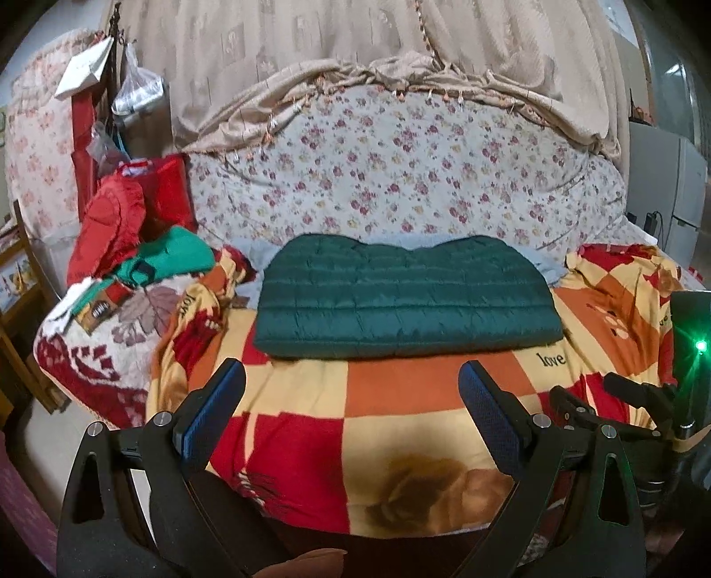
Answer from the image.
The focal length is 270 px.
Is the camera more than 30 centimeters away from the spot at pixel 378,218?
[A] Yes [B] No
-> [A] Yes
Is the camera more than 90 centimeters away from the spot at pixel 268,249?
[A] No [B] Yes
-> [A] No
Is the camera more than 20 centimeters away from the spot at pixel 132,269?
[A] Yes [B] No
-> [A] Yes
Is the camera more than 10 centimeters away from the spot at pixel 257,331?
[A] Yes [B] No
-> [A] Yes
